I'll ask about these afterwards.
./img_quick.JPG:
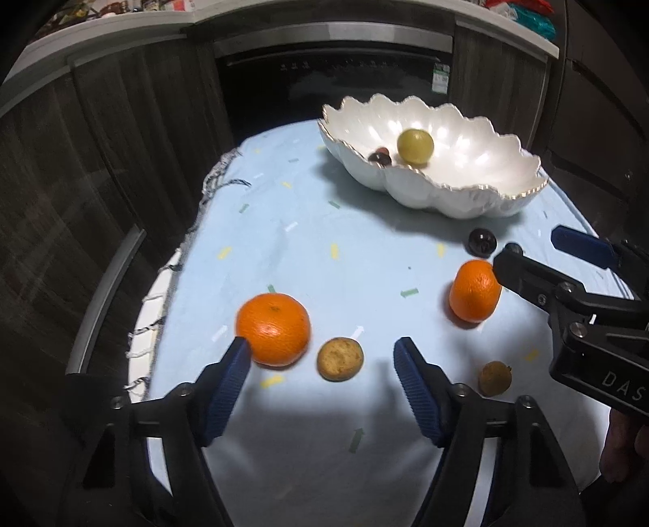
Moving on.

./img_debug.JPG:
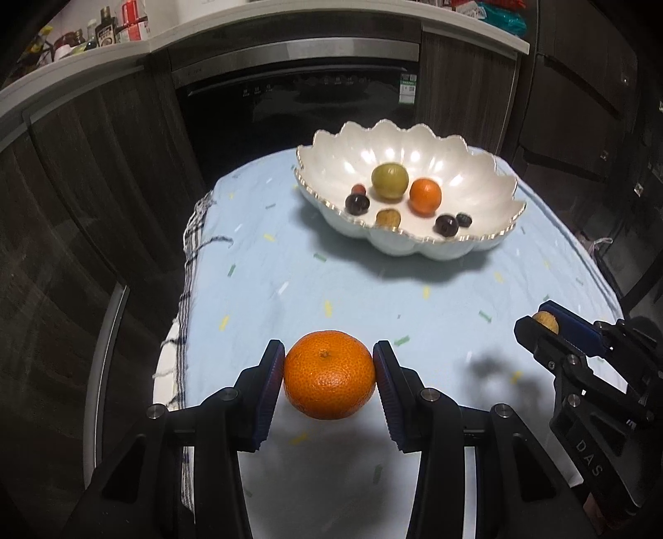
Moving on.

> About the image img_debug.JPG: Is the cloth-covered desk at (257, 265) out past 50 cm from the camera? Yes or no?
no
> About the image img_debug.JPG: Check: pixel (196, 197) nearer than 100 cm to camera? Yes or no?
yes
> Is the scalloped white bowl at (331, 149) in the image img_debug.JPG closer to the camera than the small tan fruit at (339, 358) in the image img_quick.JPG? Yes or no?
no
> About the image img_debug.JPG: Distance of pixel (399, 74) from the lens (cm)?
43.3 cm
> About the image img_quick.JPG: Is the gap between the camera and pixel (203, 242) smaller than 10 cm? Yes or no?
no
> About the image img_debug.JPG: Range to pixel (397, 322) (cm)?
21.1 cm
